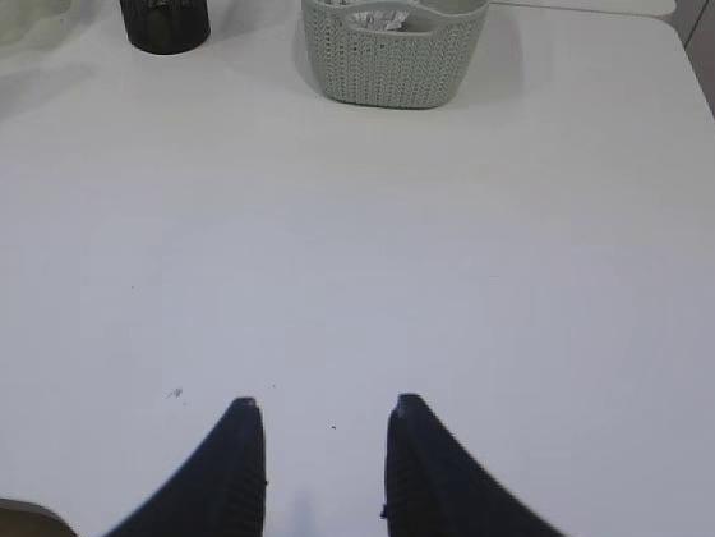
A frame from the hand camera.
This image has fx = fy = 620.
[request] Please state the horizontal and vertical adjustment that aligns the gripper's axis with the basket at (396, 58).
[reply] right: 67 millimetres, then up: 29 millimetres
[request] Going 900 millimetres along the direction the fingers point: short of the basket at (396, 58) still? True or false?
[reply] false
